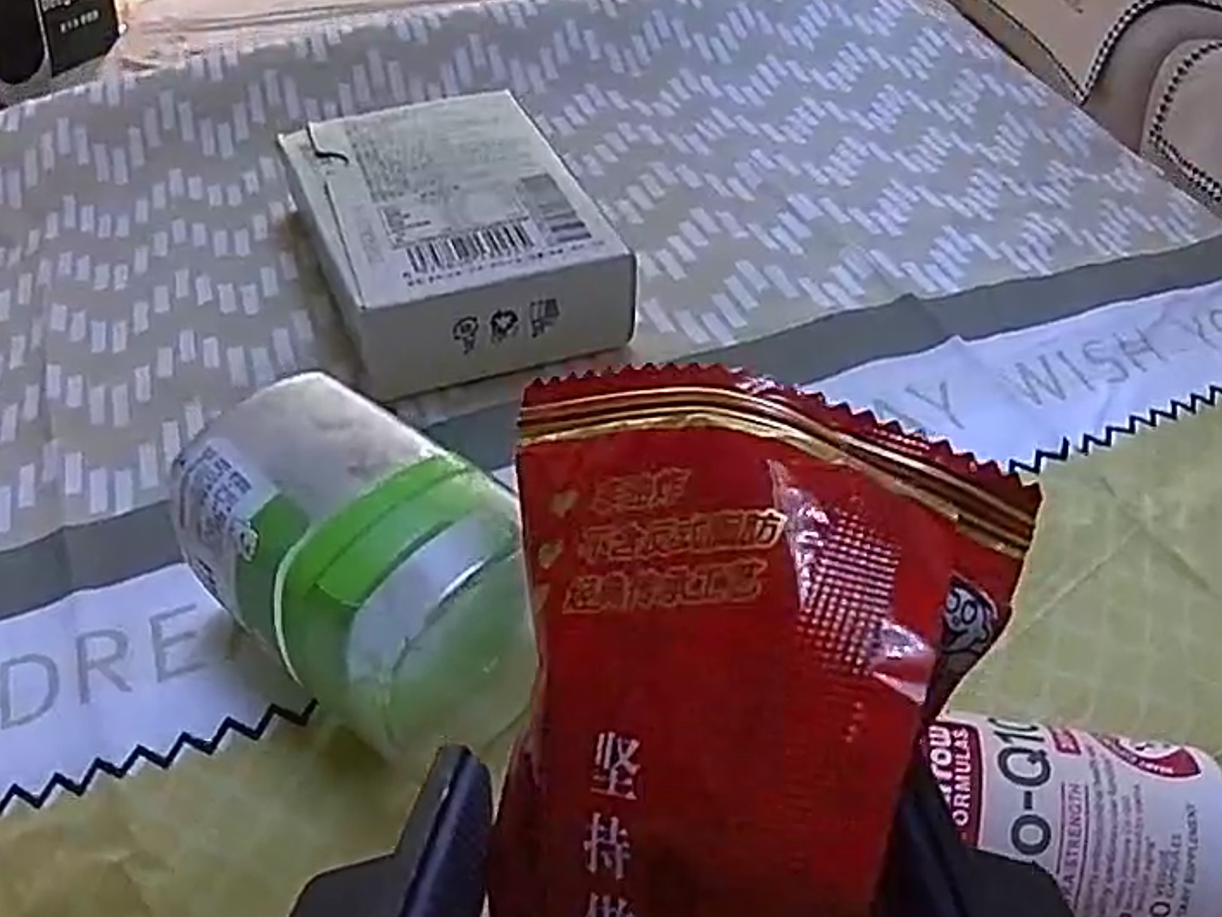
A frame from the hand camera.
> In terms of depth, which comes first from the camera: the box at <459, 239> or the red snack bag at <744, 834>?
red snack bag
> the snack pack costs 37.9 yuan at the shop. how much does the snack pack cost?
37.9 yuan
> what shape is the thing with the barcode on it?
it's a flat rectangular box.
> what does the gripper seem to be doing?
picking up or moving a red packet
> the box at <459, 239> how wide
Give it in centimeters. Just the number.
7.6
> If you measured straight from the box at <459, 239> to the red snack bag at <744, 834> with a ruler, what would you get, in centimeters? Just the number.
20.6
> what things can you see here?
red packet, white box, green and white container, supplement bottle, patterned cloth
